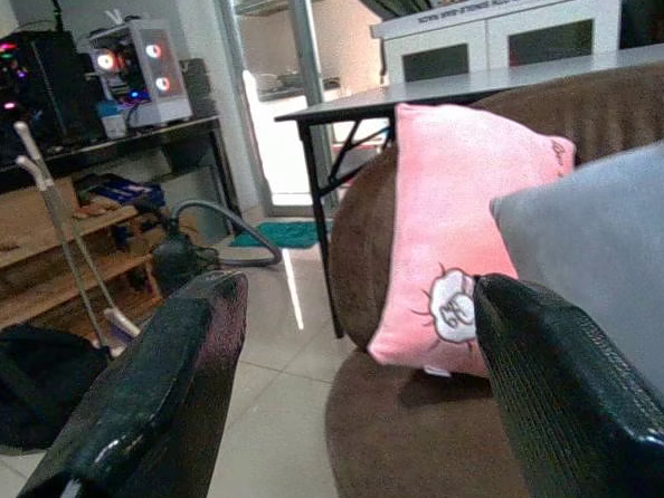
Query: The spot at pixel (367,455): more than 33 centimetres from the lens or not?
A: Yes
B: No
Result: A
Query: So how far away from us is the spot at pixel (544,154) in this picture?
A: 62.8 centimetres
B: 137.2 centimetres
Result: A
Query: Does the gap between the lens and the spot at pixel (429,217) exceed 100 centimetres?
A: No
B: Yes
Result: A
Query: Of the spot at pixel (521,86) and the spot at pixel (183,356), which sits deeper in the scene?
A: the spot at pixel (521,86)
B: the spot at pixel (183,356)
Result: A
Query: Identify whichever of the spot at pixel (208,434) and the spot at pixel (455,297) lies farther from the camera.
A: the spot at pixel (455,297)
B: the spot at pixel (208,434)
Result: A
